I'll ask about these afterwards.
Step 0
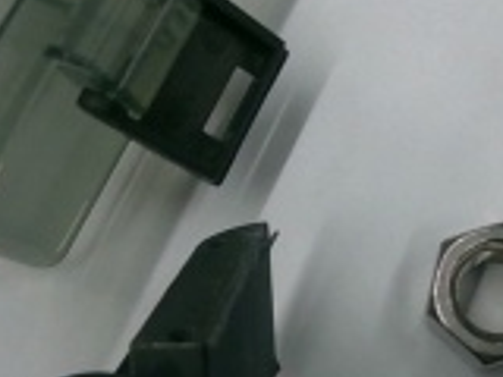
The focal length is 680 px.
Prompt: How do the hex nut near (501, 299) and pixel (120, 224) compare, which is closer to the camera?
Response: Between the hex nut near (501, 299) and pixel (120, 224), the lens is nearest to the hex nut near (501, 299).

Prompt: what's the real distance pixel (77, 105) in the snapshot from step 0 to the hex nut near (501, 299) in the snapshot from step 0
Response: The 3D distance between pixel (77, 105) in the snapshot from step 0 and the hex nut near (501, 299) in the snapshot from step 0 comes to 7.2 cm.

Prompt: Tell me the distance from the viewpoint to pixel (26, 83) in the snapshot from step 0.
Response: Along the camera's viewing axis, pixel (26, 83) in the snapshot from step 0 is 9.5 cm out.

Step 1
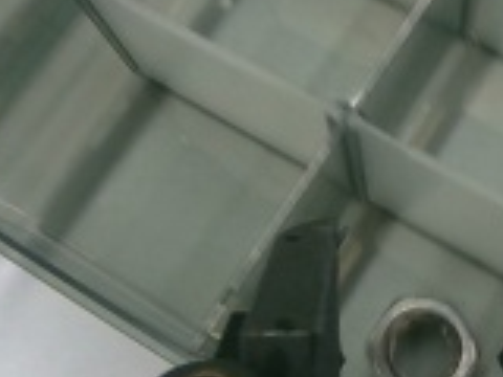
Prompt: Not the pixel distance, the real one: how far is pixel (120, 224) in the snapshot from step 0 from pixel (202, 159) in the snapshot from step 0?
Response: The actual distance between pixel (120, 224) in the snapshot from step 0 and pixel (202, 159) in the snapshot from step 0 is close to 2.4 cm.

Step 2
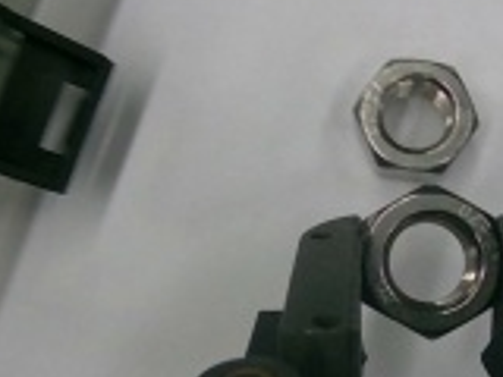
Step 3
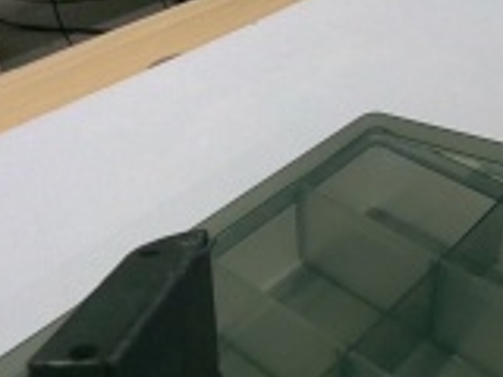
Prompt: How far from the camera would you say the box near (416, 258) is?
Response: The distance between the camera and the box near (416, 258) comes out to 22.7 cm.

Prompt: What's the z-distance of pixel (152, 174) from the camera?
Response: Seen from the camera, pixel (152, 174) lies at a depth of 33.9 cm.

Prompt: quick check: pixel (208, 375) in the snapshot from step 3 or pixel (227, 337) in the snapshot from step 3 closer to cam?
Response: Comparing pixel (208, 375) in the snapshot from step 3 and pixel (227, 337) in the snapshot from step 3, the smaller distance from the camera belongs to pixel (208, 375) in the snapshot from step 3.

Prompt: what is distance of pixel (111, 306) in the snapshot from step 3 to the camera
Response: The range from the camera to pixel (111, 306) in the snapshot from step 3 is 8.1 cm.

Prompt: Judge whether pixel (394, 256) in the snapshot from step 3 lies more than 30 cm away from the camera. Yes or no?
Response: no

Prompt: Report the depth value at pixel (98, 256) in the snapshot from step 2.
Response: The distance from the camera to pixel (98, 256) in the snapshot from step 2 is 14.2 cm.

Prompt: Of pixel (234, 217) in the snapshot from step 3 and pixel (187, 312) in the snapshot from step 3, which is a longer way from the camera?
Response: Ranking pixel (234, 217) in the snapshot from step 3 and pixel (187, 312) in the snapshot from step 3 by depth, the farther comes out as pixel (234, 217) in the snapshot from step 3.

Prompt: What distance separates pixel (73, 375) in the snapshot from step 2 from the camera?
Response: The distance between the camera and pixel (73, 375) in the snapshot from step 2 comes out to 13.9 cm.

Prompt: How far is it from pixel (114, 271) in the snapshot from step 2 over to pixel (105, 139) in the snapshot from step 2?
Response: Pixel (105, 139) in the snapshot from step 2 lies at a distance from pixel (114, 271) in the snapshot from step 2 of about 2.6 cm.

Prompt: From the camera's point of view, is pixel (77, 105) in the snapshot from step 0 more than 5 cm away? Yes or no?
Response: yes

